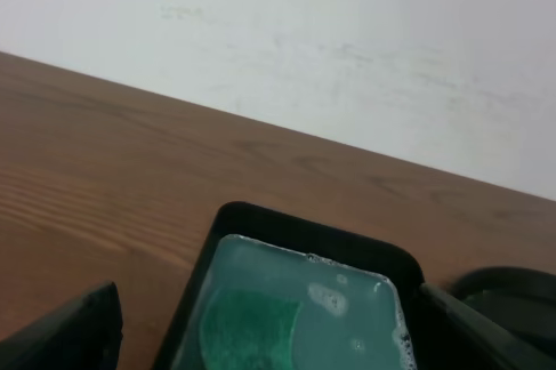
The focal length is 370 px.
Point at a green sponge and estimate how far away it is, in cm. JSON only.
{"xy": [247, 324], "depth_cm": 24.9}
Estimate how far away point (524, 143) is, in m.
0.59
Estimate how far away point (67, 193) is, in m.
0.36
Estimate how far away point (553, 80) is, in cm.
54.4
